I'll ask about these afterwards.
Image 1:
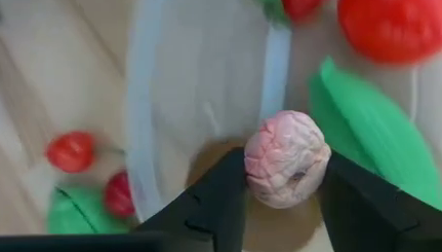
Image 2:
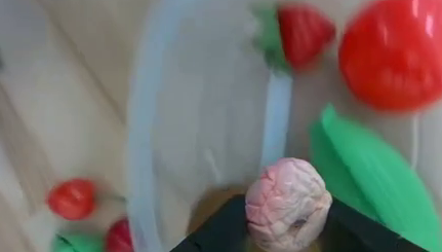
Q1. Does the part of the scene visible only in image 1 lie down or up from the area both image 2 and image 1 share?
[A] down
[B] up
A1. A

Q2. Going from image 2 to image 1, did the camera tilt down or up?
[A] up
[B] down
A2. B

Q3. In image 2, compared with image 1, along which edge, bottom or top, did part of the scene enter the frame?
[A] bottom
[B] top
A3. B

